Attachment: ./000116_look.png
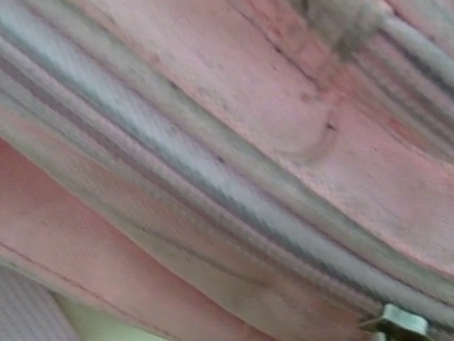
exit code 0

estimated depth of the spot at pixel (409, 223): 0.075 m
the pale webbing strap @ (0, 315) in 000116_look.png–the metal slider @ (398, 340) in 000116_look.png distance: 0.108 m
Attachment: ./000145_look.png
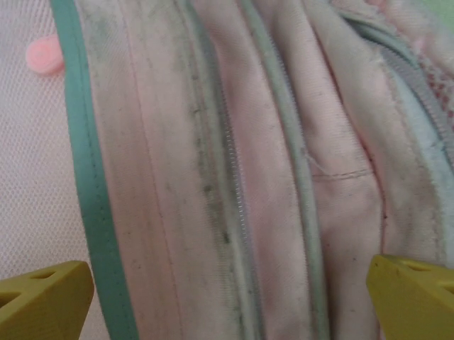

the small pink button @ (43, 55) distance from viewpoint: 0.114 m
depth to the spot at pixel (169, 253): 0.096 m
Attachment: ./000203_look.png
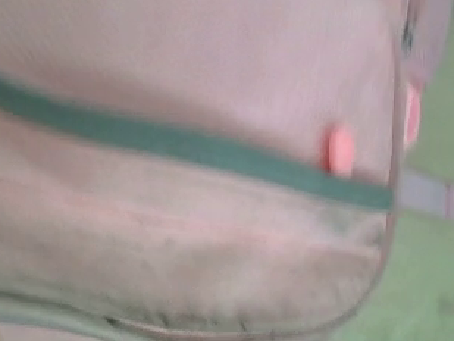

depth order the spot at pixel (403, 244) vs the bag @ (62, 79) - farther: The spot at pixel (403, 244)
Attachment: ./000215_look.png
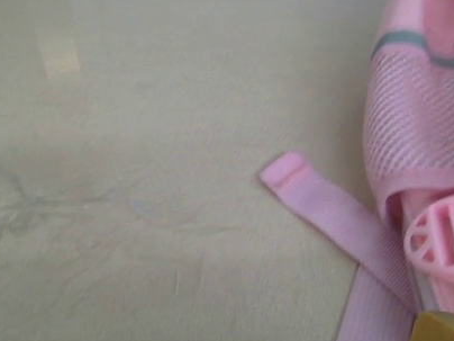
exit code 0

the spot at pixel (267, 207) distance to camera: 0.215 m
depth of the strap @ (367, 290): 0.190 m
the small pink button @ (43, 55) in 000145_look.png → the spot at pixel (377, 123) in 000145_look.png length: 0.131 m
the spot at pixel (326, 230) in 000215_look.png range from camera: 0.209 m
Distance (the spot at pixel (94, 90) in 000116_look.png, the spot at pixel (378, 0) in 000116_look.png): 0.042 m
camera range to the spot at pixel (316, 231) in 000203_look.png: 0.199 m
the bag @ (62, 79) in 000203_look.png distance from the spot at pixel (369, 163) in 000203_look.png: 0.120 m
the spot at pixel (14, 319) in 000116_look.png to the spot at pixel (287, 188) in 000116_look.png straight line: 0.100 m
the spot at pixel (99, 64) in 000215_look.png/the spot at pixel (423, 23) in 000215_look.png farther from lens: The spot at pixel (99, 64) in 000215_look.png
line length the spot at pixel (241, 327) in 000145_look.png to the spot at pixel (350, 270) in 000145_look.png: 0.045 m
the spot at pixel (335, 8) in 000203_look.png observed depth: 0.216 m
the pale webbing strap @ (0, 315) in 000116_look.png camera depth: 0.135 m
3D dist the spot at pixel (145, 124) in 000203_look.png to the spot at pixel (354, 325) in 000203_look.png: 0.252 m
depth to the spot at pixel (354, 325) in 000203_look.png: 0.368 m
